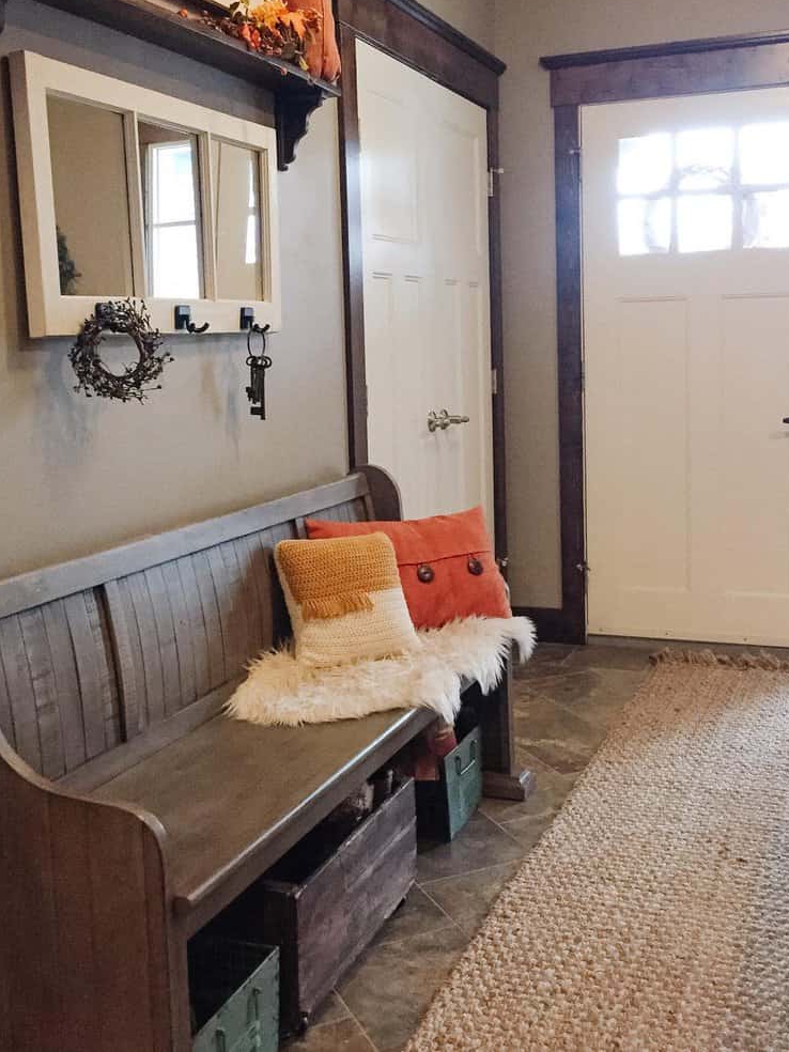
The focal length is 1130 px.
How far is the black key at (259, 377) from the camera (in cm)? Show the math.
Endpoints: (260, 325), (258, 418)
Actual size ≈ 22.0 cm
Size in pixels = √((260 − 258)² + (418 − 325)²) = 93 px
Depth = focal length × actual size ÷ size in pixels = 1130 × 22.0 ÷ 93 = 267.3 cm
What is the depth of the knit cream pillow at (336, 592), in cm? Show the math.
Endpoints: (332, 537), (359, 663)
Actual size ≈ 28.6 cm
Size in pixels = √((359 − 332)² + (663 − 537)²) = 129 px
Depth = focal length × actual size ÷ size in pixels = 1130 × 28.6 ÷ 129 = 250.5 cm
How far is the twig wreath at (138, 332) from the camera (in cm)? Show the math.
Endpoints: (68, 358), (173, 358)
Actual size ≈ 19.2 cm
Size in pixels = 173 − 68 = 105 px
Depth = focal length × actual size ÷ size in pixels = 1130 × 19.2 ÷ 105 = 206.6 cm
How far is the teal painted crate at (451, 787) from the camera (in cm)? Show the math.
Endpoints: (476, 726), (421, 840)
Actual size ≈ 30.9 cm
Size in pixels = √((476 − 421)² + (840 − 726)²) = 127 px
Depth = focal length × actual size ÷ size in pixels = 1130 × 30.9 ÷ 127 = 274.9 cm
